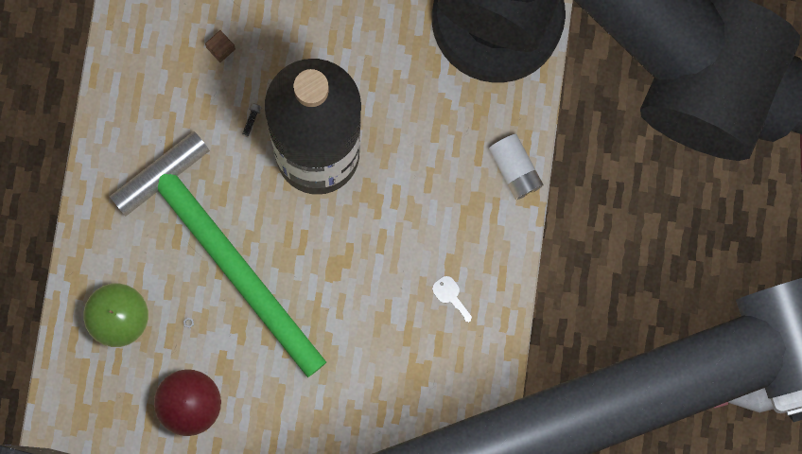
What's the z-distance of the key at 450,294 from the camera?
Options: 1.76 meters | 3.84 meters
1.76 meters

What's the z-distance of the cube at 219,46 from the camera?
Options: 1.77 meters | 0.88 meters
1.77 meters

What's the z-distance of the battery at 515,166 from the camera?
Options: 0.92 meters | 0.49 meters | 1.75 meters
1.75 meters

